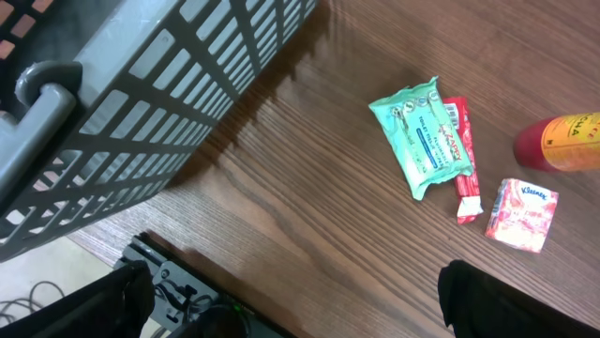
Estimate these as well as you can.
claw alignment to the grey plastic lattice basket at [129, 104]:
left: 87 mm and up: 34 mm
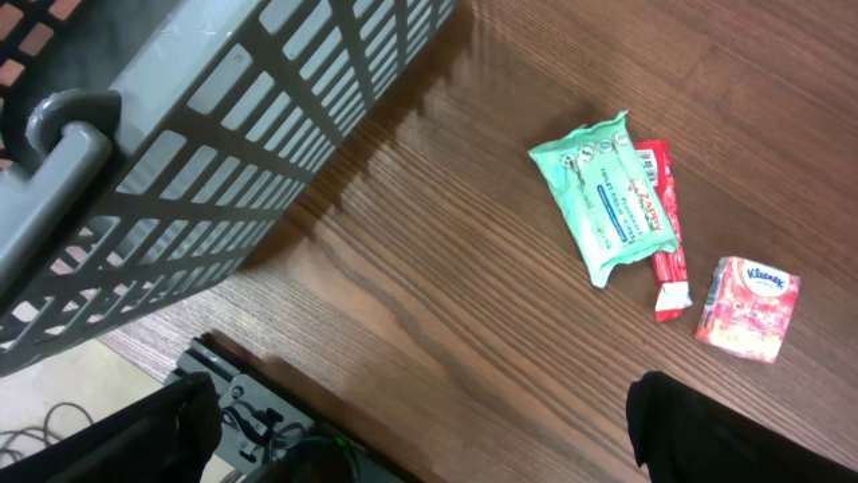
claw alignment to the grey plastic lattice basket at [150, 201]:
left: 102 mm and up: 16 mm
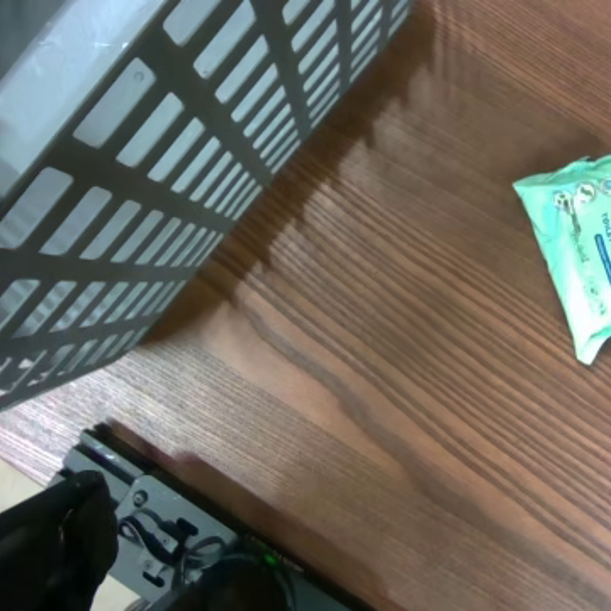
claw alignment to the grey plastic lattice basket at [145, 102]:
left: 66 mm and up: 56 mm
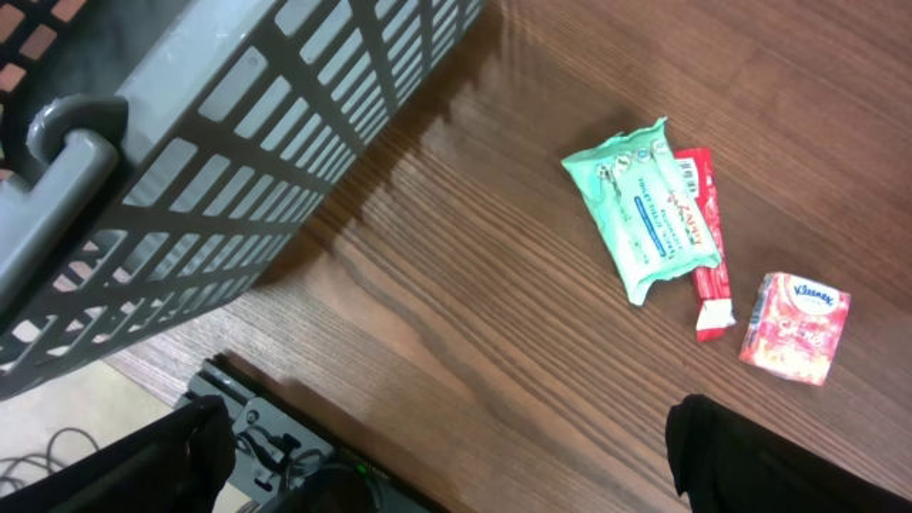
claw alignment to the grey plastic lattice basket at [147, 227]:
left: 106 mm and up: 12 mm
